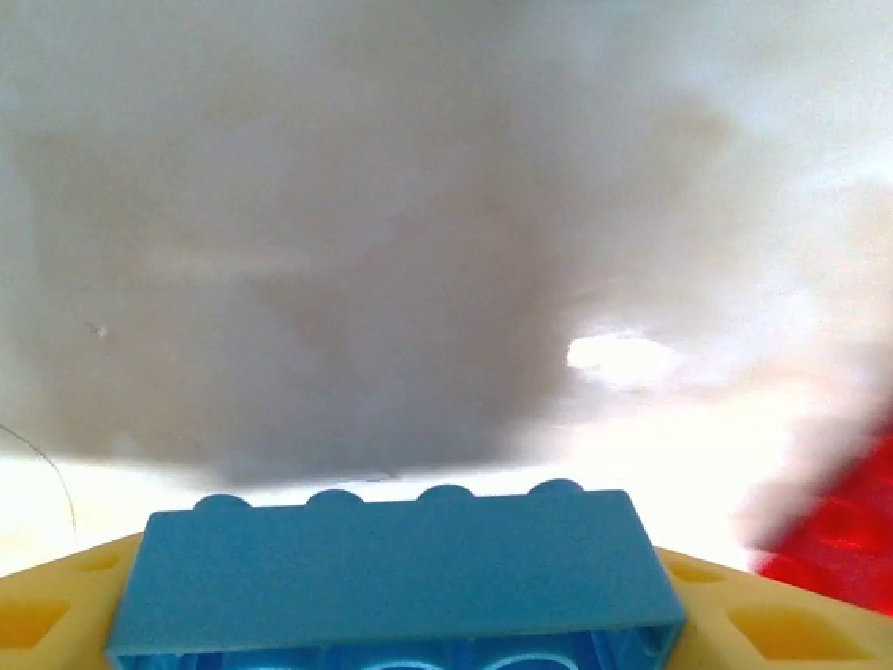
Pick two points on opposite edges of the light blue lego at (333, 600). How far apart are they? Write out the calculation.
Real size ≈ 6.4 cm
Endpoints: (122, 600), (676, 600)
Size in pixels = 676 − 122 = 554 px
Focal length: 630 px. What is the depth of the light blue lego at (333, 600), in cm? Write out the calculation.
Distance = focal length × real size ÷ size in pixels = 630 × 6.4 ÷ 554 = 7.3 cm
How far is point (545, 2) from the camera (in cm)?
7.5
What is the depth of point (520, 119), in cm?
8.2
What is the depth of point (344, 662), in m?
0.077
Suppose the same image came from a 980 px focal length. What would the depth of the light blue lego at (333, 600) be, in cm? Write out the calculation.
Distance = focal length × real size ÷ size in pixels = 980 × 6.4 ÷ 554 = 11.3 cm
